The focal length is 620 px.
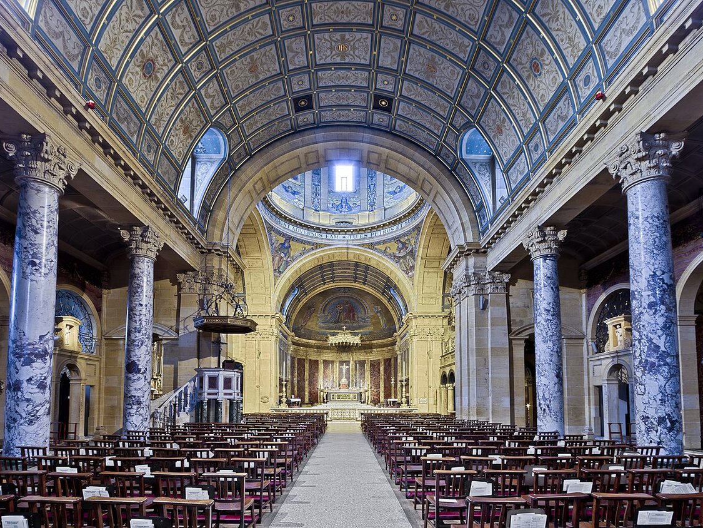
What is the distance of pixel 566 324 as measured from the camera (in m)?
22.5

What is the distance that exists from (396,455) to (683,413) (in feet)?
28.7

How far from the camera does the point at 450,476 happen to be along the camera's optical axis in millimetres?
7719

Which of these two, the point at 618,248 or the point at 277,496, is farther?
the point at 618,248

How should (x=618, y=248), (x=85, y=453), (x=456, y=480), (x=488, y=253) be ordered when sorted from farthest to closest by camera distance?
(x=488, y=253) > (x=618, y=248) > (x=85, y=453) > (x=456, y=480)

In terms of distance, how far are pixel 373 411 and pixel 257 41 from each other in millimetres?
26574

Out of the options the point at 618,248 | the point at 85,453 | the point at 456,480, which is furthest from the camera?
the point at 618,248

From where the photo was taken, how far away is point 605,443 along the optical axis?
13.0 metres

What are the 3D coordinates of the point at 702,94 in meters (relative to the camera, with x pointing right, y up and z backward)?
(5.64, 2.72, -10.07)

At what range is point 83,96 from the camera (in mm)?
13257

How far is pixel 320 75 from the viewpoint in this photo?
69.9 ft

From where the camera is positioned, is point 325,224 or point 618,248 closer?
point 618,248

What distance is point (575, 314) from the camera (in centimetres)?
2265

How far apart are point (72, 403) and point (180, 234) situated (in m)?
6.66

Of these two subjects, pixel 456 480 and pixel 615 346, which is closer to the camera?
pixel 456 480

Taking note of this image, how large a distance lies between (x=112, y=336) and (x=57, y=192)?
12.0 metres

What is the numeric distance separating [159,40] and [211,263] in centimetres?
986

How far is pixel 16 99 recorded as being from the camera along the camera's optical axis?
1021cm

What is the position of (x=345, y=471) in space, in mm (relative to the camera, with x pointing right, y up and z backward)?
(-129, -4726, -14203)

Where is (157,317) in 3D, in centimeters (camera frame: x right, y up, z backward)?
(-734, -202, -2350)

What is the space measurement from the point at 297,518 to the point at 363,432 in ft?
68.0

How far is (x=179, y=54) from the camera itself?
1654 cm

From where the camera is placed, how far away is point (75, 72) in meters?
12.9
